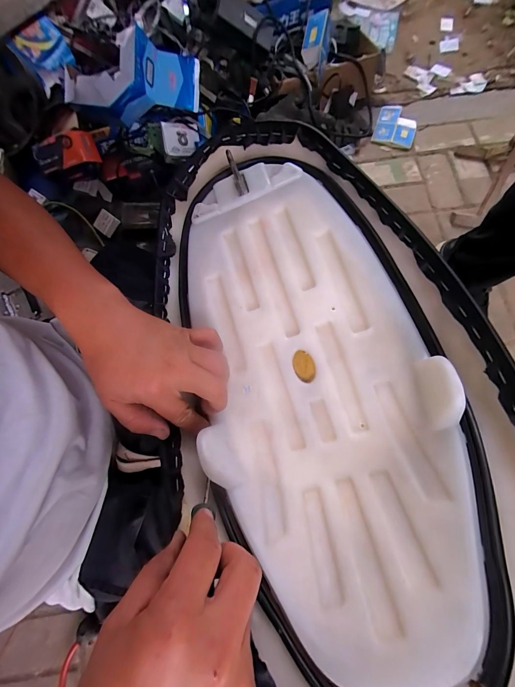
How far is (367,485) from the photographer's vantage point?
25.0cm

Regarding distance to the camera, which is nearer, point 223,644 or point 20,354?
point 223,644

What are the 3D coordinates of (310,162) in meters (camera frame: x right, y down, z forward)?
(0.060, -0.203, 0.328)

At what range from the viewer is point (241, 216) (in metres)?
0.330

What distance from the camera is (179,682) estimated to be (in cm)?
12.3

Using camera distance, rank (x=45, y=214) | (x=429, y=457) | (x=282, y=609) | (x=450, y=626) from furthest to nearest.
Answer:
(x=45, y=214) → (x=429, y=457) → (x=282, y=609) → (x=450, y=626)

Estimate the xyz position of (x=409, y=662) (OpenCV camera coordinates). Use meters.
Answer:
(0.085, 0.179, 0.164)

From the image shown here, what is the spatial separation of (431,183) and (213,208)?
82.3 centimetres

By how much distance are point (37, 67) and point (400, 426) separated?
1.149m

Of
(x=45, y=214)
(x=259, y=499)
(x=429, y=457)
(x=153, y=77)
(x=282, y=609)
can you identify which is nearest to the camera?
(x=282, y=609)

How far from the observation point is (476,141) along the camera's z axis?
89.6 cm

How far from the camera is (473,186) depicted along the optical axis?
84.9 cm

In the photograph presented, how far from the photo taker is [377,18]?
1.103 meters

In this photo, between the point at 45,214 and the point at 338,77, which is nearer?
the point at 45,214

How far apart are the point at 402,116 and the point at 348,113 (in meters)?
0.168

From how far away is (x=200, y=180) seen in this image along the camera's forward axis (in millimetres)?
358

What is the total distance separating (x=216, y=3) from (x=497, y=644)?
1.317 metres

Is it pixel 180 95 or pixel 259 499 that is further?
pixel 180 95

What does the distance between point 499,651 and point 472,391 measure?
0.508 ft

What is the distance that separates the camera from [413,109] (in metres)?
0.949

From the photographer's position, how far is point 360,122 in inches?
35.41

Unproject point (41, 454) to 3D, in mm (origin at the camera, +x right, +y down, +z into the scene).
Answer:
(-180, 93, 244)

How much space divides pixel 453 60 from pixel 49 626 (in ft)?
6.307
